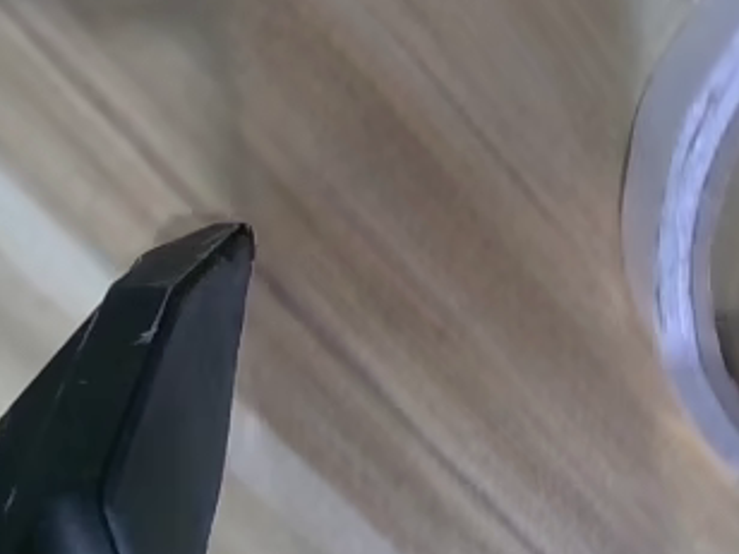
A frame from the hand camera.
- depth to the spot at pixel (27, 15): 11.4 cm
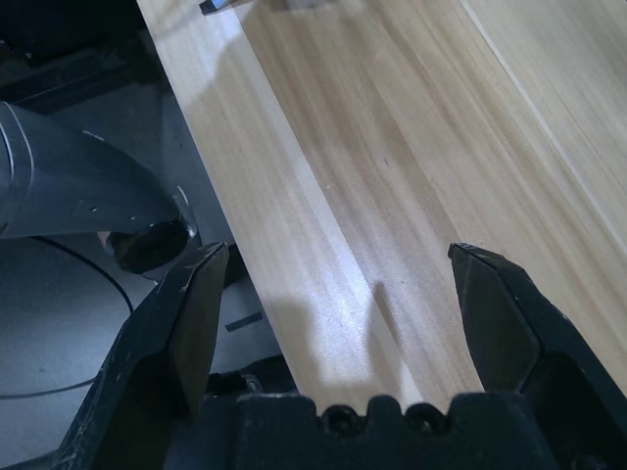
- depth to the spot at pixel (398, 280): 20.0 cm
